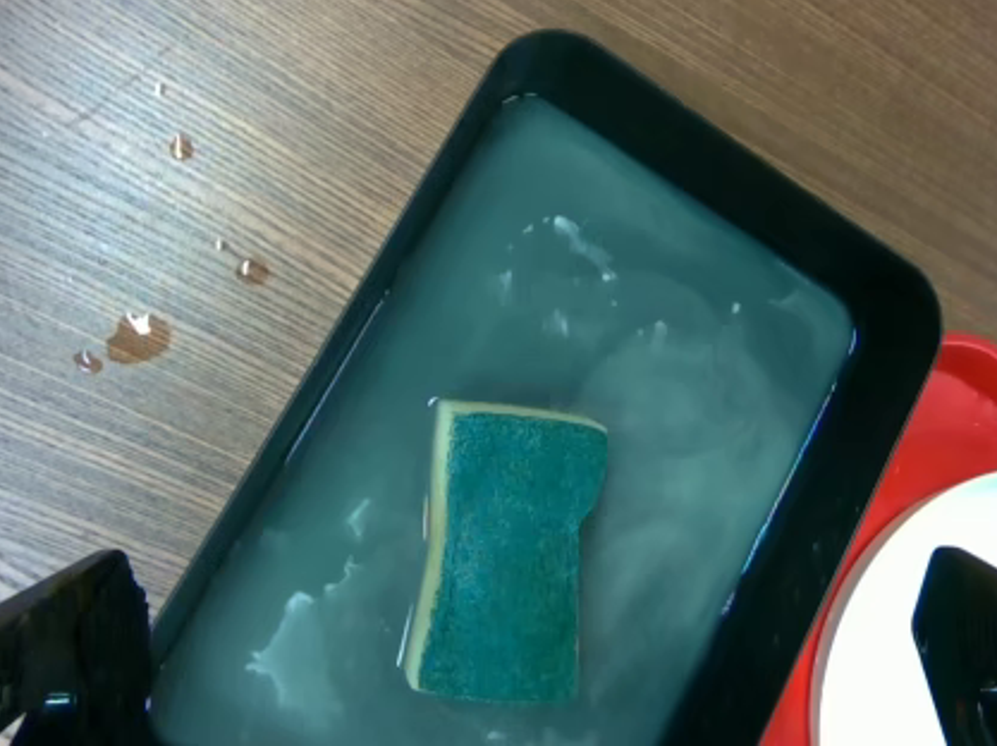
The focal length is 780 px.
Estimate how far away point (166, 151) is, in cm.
25.9
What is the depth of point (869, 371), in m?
0.30
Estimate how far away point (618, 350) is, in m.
0.29
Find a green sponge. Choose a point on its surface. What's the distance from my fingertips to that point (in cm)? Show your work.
Where the fingertips would meet: at (523, 591), depth ≈ 9.5 cm
Green sponge: at (517, 469), depth ≈ 24.9 cm
Ahead = object depth − fingertip depth = 24.9 − 9.5 = 15.4 cm
Right of the fingertips ≈ -0.3 cm
Down from the fingertips ≈ 1.5 cm
Distance = √(ahead² + right² + down²) = √(15.4² + (-0.3)² + 1.5²) = 15.5 cm
